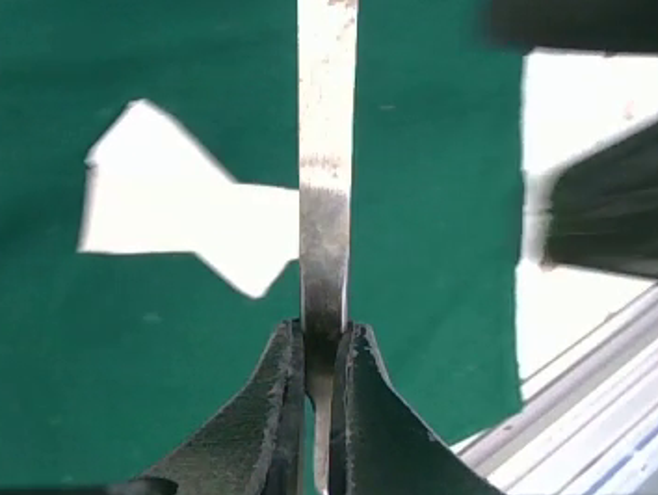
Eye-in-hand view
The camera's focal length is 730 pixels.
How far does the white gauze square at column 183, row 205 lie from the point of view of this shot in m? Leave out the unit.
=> 0.216
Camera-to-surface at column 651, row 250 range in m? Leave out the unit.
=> 0.101
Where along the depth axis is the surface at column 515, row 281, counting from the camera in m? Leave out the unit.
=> 0.316
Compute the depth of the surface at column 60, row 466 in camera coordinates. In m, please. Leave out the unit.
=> 0.218
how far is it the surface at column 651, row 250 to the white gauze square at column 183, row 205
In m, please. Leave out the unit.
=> 0.146
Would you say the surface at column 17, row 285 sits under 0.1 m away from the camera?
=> no
